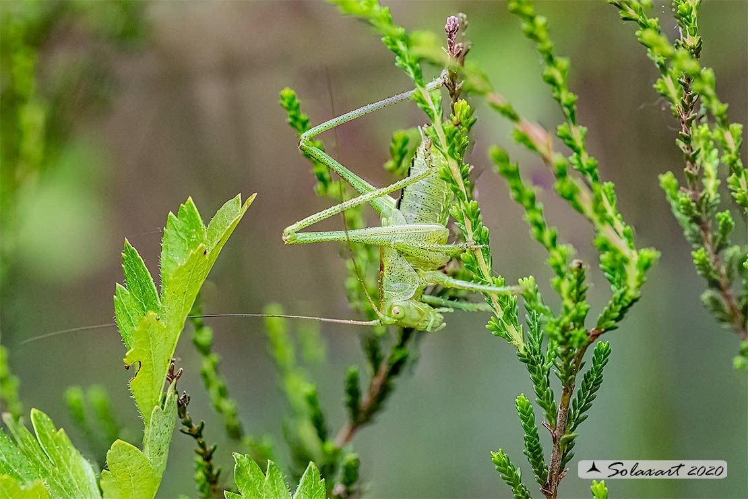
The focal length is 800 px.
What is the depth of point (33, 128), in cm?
15.4
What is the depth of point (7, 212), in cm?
15.0
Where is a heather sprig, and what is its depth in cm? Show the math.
Position in the image: (213, 374)
Edges: (195, 299), (236, 438)
Span in the image = √((236 − 195)² + (438 − 299)²) = 145 px
Real span ≈ 2.1 cm
Distance from the camera = focal length × real span ÷ span in the image = 800 × 2.1 ÷ 145 = 11.6 cm
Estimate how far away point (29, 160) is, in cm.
15.4
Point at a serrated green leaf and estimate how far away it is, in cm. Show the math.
Position in the image: (174, 295)
Edges: (137, 408), (236, 197)
Span in the image = √((236 − 137)² + (408 − 197)²) = 233 px
Real span ≈ 2.4 cm
Distance from the camera = focal length × real span ÷ span in the image = 800 × 2.4 ÷ 233 = 8.2 cm
